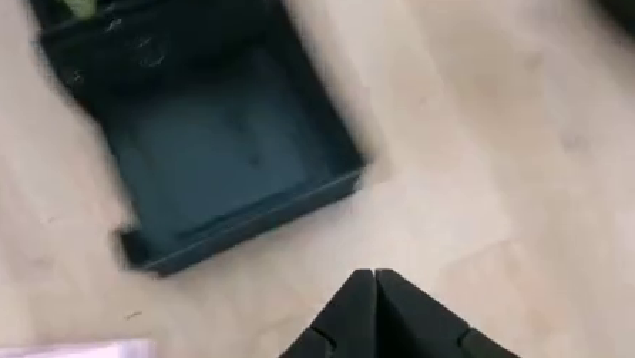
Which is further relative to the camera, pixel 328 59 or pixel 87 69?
pixel 328 59

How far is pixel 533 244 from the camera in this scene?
0.226 m

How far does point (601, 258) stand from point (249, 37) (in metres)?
0.211

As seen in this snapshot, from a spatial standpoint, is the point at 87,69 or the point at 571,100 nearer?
the point at 87,69

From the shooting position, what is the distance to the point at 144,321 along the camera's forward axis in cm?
20.6

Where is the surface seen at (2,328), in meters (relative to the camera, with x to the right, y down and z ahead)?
(-0.140, 0.067, 0.201)

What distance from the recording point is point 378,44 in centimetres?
25.0

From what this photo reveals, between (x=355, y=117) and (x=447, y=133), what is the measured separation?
49mm

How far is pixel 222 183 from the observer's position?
8.79 inches

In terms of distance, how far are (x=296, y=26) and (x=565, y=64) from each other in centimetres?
14.9

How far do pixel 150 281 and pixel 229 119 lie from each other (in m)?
0.087

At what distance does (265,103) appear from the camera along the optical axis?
0.237 m

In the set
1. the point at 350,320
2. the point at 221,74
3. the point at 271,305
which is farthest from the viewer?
the point at 221,74

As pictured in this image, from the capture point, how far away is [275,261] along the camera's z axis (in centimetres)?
21.6

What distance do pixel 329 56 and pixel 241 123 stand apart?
5.9 cm

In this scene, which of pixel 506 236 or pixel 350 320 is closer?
pixel 350 320

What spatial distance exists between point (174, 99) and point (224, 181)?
0.049 meters

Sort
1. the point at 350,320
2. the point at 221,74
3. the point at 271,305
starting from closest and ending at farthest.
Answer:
the point at 350,320, the point at 271,305, the point at 221,74

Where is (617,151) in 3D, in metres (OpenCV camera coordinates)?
(0.160, -0.014, 0.242)

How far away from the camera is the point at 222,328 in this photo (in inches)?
8.15

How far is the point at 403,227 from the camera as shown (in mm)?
224

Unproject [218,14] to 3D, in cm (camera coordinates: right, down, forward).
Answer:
(-4.7, -7.8, 22.5)

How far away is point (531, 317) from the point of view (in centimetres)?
21.6
